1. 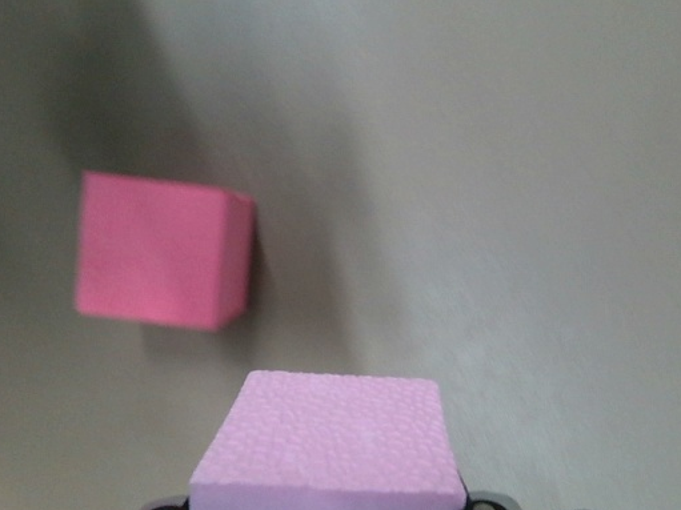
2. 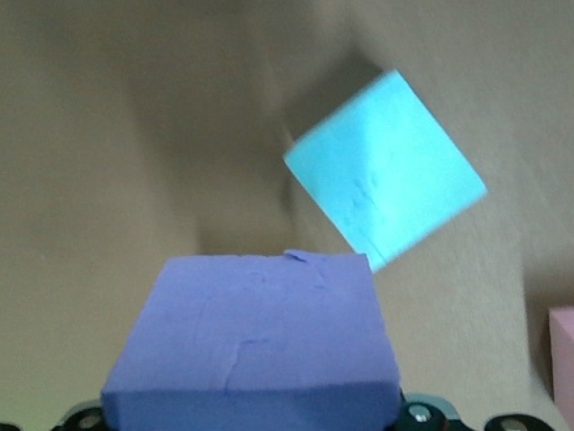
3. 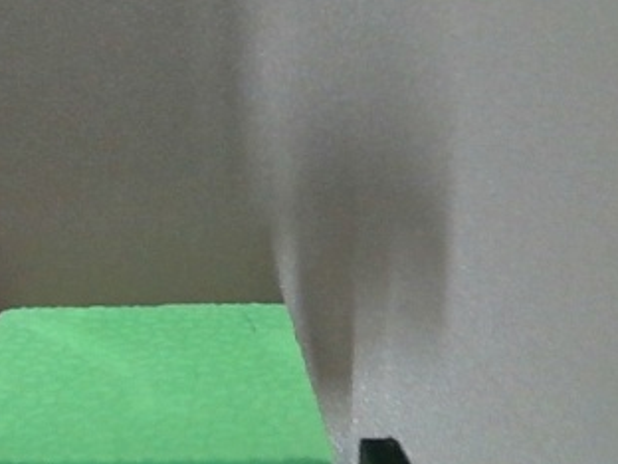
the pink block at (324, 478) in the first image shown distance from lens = 4.4 inches
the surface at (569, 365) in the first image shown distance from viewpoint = 10.7 inches
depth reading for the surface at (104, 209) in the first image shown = 8.7 inches
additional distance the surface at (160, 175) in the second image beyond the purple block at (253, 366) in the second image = 6.4 inches
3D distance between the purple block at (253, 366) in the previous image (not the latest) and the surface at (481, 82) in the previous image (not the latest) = 7.6 inches
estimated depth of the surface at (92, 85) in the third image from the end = 10.8 inches
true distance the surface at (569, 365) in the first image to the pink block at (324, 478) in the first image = 8.1 inches
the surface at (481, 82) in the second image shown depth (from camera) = 9.6 inches
